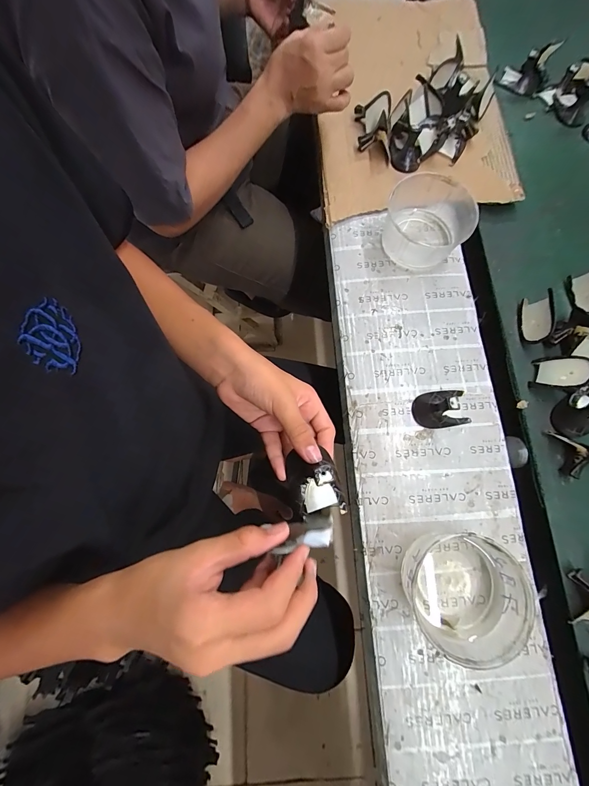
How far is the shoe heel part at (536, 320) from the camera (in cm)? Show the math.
Edge pixels: (548, 290), (548, 337)
Physical size ≈ 6.7 cm
Apparent size = 337 - 290 = 47 px
Focal length ≈ 320 px
Distance = focal length × physical size / apparent size = 320 × 6.7 / 47 = 45.6 cm
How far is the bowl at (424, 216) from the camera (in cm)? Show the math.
Edge pixels: (423, 172), (423, 271)
Physical size ≈ 13.8 cm
Apparent size = 271 - 172 = 99 px
Distance = focal length × physical size / apparent size = 320 × 13.8 / 99 = 44.6 cm
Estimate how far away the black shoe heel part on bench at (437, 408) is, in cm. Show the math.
Edge pixels: (413, 418), (470, 418)
Physical size ≈ 7.1 cm
Apparent size = 470 - 413 = 57 px
Distance = focal length × physical size / apparent size = 320 × 7.1 / 57 = 39.9 cm
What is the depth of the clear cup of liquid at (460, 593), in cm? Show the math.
Edge pixels: (467, 532), (468, 669)
Physical size ≈ 14.7 cm
Apparent size = √((468 - 467)² + (669 - 532)²) = 137 px
Distance = focal length × physical size / apparent size = 320 × 14.7 / 137 = 34.3 cm
